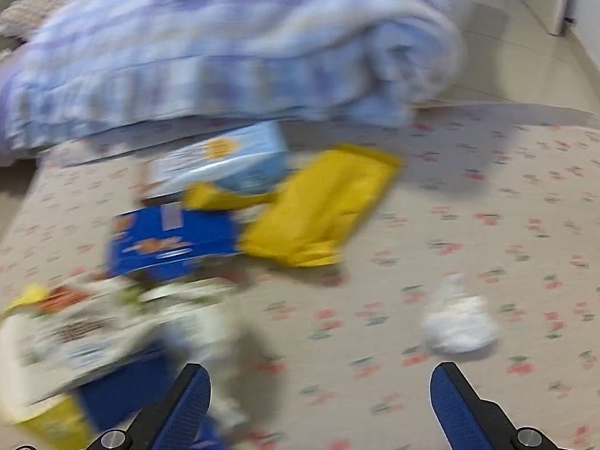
**Question:** Which would a vertical shutter slit moving right-to-left across the frame expose last, the white tissue at pixel (459, 324) or the yellow wrapper at pixel (320, 204)?
**Answer:** The yellow wrapper

**Question:** Reading the photo row by row from the bottom, which of the white tissue at pixel (459, 324) or the yellow wrapper at pixel (320, 204) would you reach first?
**Answer:** The white tissue

**Question:** Counting the yellow wrapper at pixel (320, 204) and the white tissue at pixel (459, 324), how many lie further right in the image than the white tissue at pixel (459, 324): none or one?
**Answer:** None

**Question:** If a loop walks image rows from top to bottom, which of the yellow wrapper at pixel (320, 204) or the white tissue at pixel (459, 324) does it hit first?
**Answer:** The yellow wrapper

